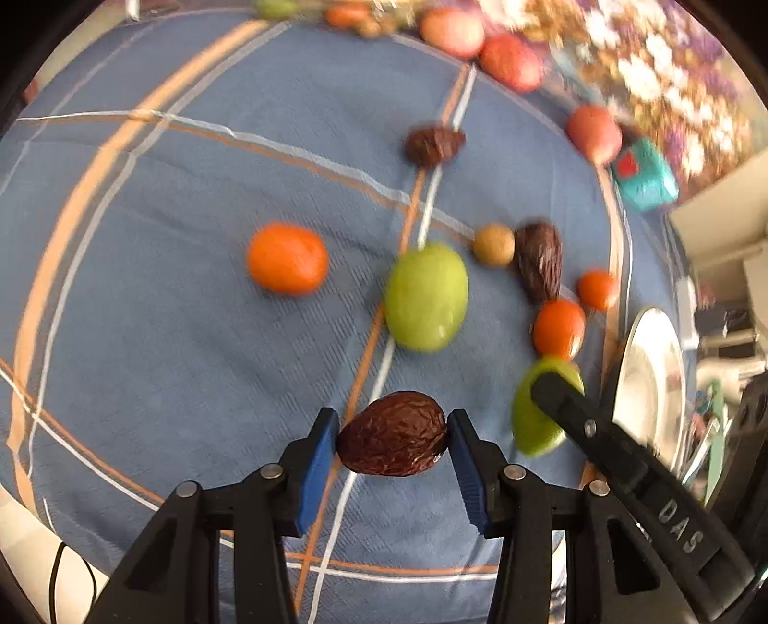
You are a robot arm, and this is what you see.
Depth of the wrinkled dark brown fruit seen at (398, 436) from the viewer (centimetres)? ~10.2 centimetres
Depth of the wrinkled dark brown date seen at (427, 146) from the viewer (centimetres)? ~16.1 centimetres
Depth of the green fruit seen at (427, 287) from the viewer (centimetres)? ~13.5 centimetres
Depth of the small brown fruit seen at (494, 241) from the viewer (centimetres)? ~16.9 centimetres
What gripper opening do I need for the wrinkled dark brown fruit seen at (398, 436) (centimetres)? ~4.2 centimetres
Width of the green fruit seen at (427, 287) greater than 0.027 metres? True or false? true
